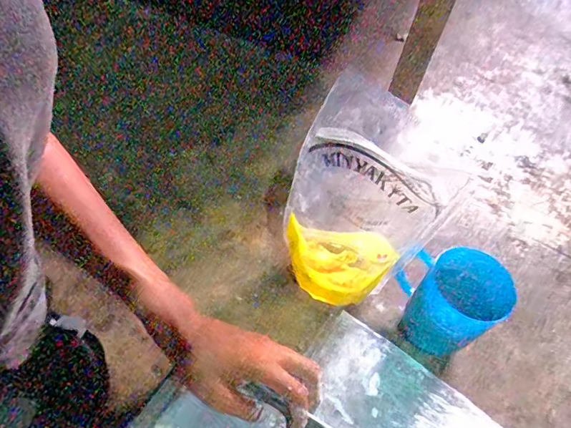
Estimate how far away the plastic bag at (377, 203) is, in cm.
44.3
